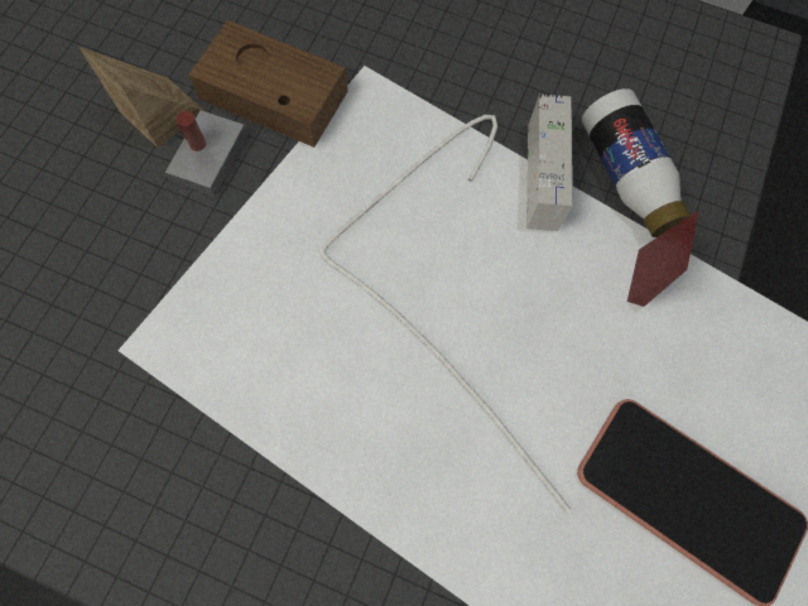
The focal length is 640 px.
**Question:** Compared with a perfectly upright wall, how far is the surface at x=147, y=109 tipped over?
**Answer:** About 0°.

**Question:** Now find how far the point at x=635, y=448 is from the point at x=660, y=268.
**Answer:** About 12 cm.

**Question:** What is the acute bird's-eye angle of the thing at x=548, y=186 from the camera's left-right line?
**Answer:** About 85°.

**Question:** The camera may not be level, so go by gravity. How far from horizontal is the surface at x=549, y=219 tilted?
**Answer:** About 90°.

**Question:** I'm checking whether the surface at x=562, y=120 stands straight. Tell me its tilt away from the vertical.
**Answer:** About 90°.

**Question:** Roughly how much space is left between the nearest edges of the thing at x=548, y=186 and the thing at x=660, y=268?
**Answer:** About 6 cm.

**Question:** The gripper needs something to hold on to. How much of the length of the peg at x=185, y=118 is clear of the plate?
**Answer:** About 3 cm.

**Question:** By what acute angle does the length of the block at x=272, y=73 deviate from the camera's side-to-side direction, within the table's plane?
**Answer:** About 25°.

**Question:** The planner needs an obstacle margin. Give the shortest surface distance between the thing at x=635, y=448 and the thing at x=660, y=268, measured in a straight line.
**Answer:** About 7 cm.

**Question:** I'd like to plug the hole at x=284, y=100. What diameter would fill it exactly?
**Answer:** About 1 cm.

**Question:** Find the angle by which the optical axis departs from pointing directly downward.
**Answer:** About 20°.

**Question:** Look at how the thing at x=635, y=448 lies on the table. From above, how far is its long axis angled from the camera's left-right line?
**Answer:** About 35°.

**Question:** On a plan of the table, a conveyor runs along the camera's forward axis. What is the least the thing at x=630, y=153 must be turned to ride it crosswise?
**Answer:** About 71°.

